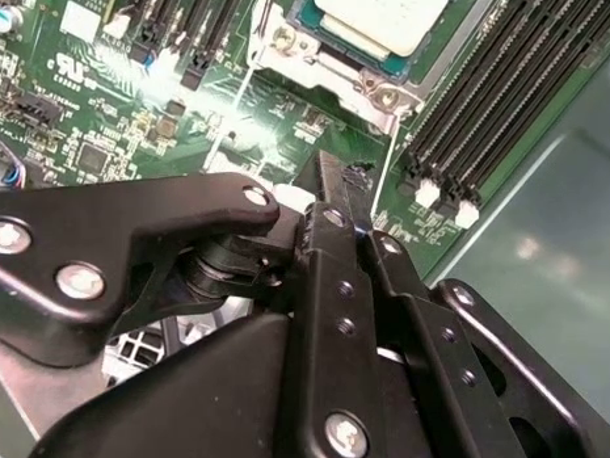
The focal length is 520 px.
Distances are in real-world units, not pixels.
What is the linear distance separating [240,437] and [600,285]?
0.140m

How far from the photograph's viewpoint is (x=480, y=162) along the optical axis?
0.221m

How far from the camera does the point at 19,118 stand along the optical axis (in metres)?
0.214

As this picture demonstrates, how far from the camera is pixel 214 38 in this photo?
0.639 feet

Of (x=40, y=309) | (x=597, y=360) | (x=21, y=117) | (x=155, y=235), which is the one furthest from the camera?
(x=21, y=117)

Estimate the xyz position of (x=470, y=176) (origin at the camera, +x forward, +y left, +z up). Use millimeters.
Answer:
(224, -71, 23)

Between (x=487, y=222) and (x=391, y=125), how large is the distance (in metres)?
0.067

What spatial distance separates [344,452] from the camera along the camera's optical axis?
6.1 centimetres

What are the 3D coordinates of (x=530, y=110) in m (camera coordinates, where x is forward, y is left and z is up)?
(0.210, -0.091, 0.048)

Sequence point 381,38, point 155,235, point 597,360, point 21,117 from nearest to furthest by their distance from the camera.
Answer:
point 155,235 < point 597,360 < point 381,38 < point 21,117

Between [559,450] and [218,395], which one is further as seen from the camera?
[559,450]

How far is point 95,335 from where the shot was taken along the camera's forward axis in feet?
0.219

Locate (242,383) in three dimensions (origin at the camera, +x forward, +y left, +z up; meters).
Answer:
(0.071, 0.009, -0.021)

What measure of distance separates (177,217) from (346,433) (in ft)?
0.157

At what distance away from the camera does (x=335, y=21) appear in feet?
0.617

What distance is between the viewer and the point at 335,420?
0.212 ft

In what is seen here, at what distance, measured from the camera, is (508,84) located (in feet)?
0.672

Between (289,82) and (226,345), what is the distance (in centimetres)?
15.1

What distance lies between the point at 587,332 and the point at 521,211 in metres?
0.067

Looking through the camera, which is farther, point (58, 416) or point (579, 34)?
point (579, 34)

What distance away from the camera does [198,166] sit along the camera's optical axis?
226 millimetres

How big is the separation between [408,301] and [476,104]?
13.2cm
